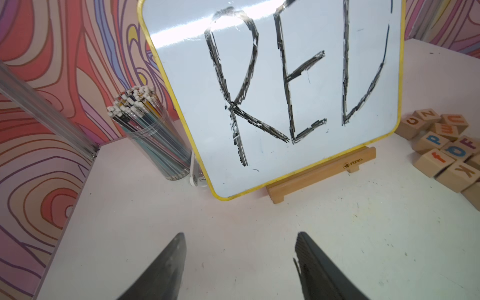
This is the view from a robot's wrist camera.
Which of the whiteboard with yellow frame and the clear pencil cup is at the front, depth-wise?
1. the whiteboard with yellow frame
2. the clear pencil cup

1

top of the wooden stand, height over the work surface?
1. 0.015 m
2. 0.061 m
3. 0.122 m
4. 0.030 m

2

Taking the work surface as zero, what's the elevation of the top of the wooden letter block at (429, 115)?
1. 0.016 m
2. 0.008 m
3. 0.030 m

3

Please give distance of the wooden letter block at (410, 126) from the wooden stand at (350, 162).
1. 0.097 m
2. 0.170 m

2

